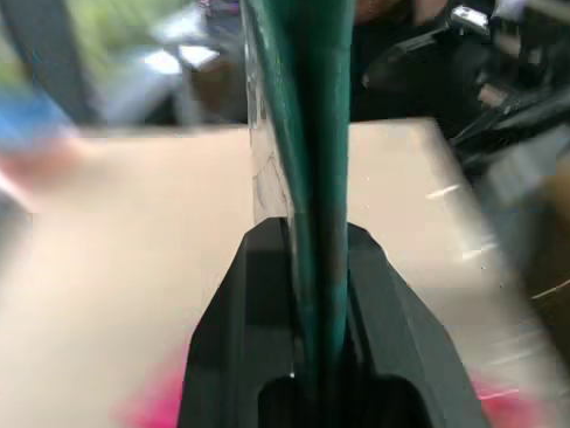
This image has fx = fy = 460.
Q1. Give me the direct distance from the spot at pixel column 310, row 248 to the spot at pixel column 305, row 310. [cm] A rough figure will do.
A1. 1

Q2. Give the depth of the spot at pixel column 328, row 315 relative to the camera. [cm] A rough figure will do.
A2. 7

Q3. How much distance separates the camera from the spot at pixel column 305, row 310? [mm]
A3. 65

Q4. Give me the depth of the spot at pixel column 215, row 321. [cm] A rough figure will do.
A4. 7

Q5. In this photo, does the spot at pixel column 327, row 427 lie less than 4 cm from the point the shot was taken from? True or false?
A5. False

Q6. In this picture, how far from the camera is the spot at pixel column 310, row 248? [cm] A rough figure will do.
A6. 6

